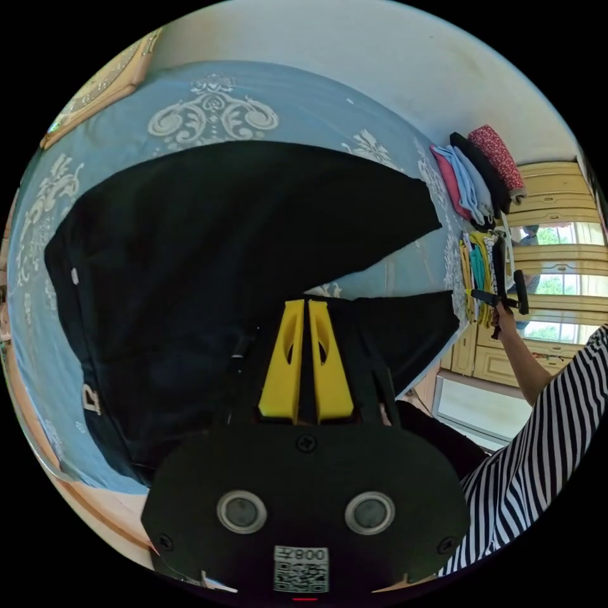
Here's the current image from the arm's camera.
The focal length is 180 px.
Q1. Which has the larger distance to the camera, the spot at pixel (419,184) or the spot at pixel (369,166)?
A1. spot at pixel (419,184)

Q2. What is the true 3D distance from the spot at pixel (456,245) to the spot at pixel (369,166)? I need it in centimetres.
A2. 66.0

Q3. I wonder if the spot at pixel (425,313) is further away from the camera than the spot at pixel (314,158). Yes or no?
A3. Yes

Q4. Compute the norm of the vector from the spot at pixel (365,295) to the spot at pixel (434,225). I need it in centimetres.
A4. 49.2

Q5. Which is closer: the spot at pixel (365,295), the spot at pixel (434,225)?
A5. spot at pixel (365,295)

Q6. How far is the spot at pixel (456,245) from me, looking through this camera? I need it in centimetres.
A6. 65.9

